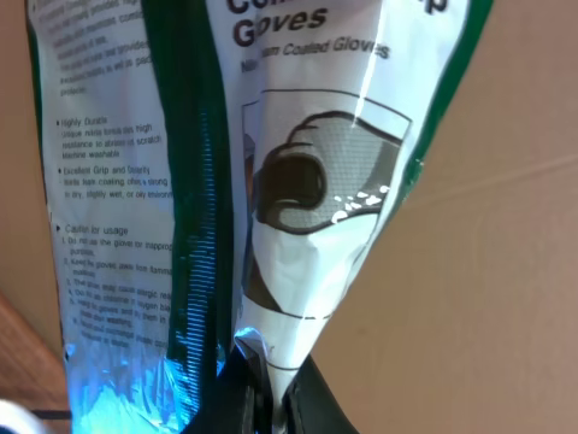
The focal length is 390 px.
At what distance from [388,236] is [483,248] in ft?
0.168

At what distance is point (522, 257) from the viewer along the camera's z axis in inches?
8.39

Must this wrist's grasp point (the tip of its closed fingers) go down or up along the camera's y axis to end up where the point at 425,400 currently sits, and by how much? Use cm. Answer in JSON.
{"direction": "down", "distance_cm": 9.2}

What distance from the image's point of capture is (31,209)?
208 millimetres

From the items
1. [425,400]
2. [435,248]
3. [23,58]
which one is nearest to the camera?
[23,58]

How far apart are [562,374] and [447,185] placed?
0.529 ft

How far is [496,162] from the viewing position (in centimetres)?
18.8

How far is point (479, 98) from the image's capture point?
175 mm

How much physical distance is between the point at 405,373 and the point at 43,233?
239mm

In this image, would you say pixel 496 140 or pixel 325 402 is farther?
pixel 496 140

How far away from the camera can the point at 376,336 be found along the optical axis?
24.4 centimetres

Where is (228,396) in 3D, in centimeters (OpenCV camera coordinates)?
(-1.0, 3.0, 6.6)

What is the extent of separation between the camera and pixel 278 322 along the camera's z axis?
0.071 meters

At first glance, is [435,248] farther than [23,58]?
Yes

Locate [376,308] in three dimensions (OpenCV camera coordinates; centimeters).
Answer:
(5.1, 5.4, 23.3)

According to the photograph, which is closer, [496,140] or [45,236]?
[496,140]

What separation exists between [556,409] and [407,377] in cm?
10.5

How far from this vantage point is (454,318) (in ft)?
0.773

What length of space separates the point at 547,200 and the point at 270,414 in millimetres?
186

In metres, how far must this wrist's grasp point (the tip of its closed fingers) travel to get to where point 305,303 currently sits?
0.032

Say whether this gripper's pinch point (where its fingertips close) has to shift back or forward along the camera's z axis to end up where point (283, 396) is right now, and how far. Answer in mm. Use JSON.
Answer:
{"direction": "back", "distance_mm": 23}

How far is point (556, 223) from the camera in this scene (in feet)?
0.664

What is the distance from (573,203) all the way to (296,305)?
0.188 meters

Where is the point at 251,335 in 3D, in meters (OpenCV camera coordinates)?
(-0.007, 0.022, 0.073)

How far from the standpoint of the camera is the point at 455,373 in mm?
257

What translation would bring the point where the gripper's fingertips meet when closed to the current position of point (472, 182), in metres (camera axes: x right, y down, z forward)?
(0.094, -0.051, 0.099)

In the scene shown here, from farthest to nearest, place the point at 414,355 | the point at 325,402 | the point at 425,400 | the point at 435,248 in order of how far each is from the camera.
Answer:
the point at 425,400
the point at 414,355
the point at 435,248
the point at 325,402
